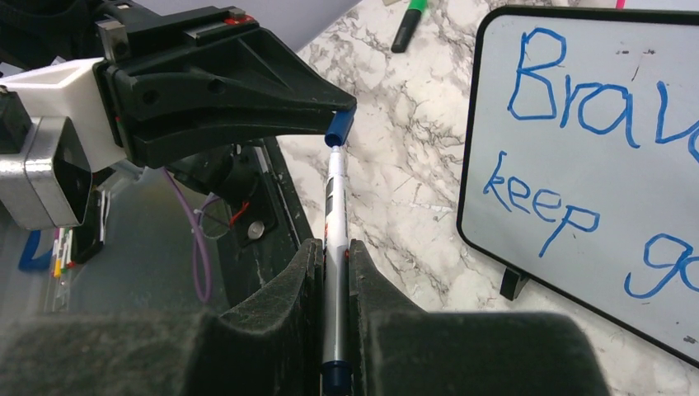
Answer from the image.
1. What distance separates the spot at pixel (91, 369) from the camera?
3.1 cm
2. In terms of distance to the camera, which is greater: the spot at pixel (537, 102) or the spot at pixel (441, 174)?
the spot at pixel (441, 174)
3. I want the one farther from the camera, the spot at pixel (604, 255) or the spot at pixel (632, 148).
the spot at pixel (604, 255)
4. How far into the scene is the spot at pixel (537, 120), counting from the camera?
24.8 cm
5. What's the straight distance from the spot at pixel (91, 369) over to the spot at pixel (632, 148)?
26.6 cm
6. distance camera the spot at pixel (388, 30)
58.2 cm
